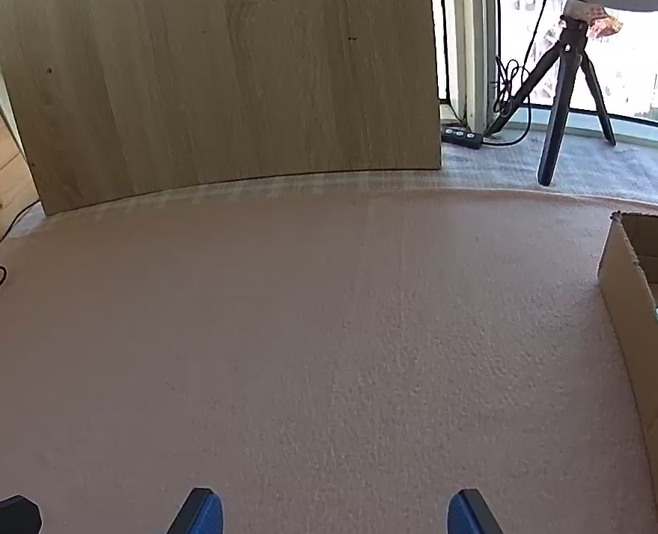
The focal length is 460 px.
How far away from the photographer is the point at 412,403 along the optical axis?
0.272 metres

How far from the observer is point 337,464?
0.807 ft

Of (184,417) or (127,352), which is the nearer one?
(184,417)

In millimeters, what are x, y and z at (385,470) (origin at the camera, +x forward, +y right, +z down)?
(239, 32, 113)

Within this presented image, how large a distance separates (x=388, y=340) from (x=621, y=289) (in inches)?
6.80

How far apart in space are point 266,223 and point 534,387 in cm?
29.4

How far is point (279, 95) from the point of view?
487mm

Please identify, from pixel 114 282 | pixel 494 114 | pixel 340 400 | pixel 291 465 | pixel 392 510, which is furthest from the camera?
pixel 494 114

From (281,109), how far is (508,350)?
0.352 m

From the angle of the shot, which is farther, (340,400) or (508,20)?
(508,20)

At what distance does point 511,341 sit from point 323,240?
7.50 inches

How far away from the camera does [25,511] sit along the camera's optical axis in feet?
0.404

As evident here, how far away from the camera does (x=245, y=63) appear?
47.3 centimetres

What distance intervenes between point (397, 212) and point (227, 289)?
0.173 metres

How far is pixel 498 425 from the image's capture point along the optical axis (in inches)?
9.83

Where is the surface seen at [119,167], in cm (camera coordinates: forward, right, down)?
(55.5, -26.9, -14.2)

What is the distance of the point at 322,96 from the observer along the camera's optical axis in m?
0.481

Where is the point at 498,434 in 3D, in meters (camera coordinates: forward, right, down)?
(0.246, 0.100, 0.095)

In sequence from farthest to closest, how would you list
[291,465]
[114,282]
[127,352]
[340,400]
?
[114,282] → [127,352] → [340,400] → [291,465]

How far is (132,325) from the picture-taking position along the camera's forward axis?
1.213 feet

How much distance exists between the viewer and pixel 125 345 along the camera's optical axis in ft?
1.154

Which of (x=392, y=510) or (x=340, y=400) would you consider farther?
(x=340, y=400)

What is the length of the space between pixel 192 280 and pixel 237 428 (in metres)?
0.171
